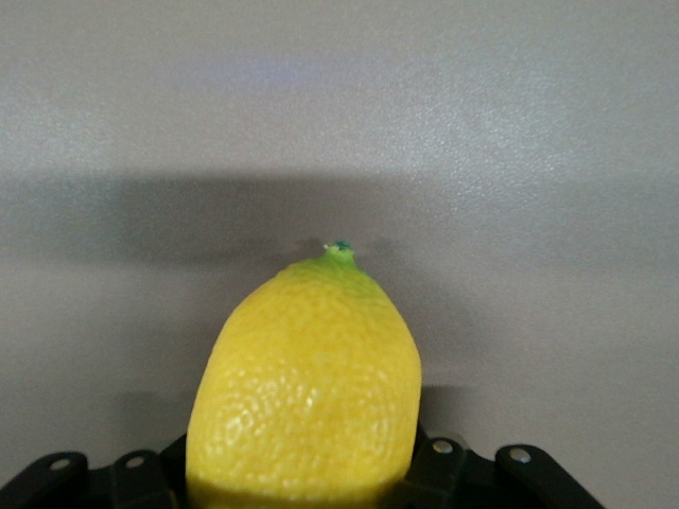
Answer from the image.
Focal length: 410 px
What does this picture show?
It shows a yellow lemon with a green stem end between black gripper fingers, against a plain grey surface.
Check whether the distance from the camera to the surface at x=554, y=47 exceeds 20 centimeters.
No
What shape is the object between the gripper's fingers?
It is a rounded oval that tapers toward a small nub at the top.
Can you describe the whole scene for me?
A bright yellow lemon with a green tip sits between the black fingers of a gripper at the bottom of the view. Behind it is a plain grey surface with a slight sheen. Soft, dark shadows fall across the surface around the lemon.
